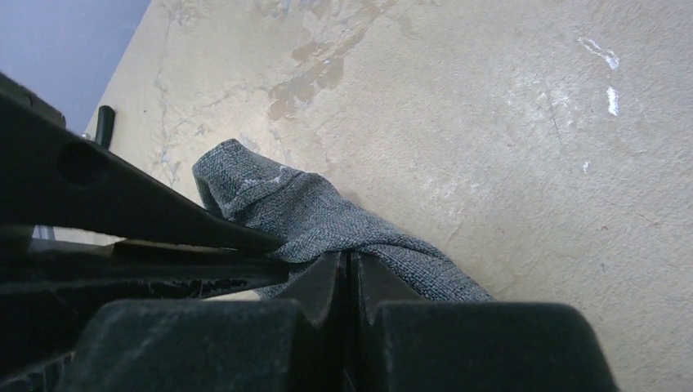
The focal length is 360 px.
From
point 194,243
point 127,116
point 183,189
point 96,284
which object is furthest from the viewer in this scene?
point 127,116

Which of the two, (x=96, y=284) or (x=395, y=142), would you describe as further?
(x=395, y=142)

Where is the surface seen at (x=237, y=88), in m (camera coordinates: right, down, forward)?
(-0.080, -0.078, 0.243)

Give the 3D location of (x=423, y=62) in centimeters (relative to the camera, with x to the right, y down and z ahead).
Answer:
(3.2, -6.3, 16.0)

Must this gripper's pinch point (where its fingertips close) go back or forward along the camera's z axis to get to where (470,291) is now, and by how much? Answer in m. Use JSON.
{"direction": "back", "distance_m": 0.029}

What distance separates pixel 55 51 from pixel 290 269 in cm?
44.1

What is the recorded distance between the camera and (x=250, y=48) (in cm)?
24.4

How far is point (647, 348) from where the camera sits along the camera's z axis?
0.322 ft

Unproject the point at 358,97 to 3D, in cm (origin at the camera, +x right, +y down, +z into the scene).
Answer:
(0.3, -5.2, 17.8)

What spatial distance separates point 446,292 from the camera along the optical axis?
119mm

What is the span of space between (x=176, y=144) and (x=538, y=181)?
258mm

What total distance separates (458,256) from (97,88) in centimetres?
48.1

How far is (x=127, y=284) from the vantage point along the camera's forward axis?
0.077 meters

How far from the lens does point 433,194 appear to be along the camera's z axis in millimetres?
145

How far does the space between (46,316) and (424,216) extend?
119 mm

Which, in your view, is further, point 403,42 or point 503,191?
point 403,42

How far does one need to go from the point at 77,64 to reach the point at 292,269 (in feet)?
1.445

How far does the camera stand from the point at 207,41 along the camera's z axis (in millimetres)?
281

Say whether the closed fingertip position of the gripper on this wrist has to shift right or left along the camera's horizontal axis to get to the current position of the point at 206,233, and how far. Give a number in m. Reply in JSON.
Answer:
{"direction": "left", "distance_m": 0.039}

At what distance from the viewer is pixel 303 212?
14.5 centimetres

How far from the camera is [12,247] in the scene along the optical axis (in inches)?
2.46

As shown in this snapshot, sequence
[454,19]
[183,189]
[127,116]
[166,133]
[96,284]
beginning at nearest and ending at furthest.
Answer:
1. [96,284]
2. [454,19]
3. [183,189]
4. [166,133]
5. [127,116]

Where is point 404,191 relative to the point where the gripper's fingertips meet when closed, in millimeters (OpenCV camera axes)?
(24, -20, 3)

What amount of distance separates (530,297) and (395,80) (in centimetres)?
11.0

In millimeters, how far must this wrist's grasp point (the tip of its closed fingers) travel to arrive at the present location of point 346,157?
45

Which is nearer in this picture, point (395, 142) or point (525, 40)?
point (525, 40)

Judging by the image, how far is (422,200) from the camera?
5.78 inches
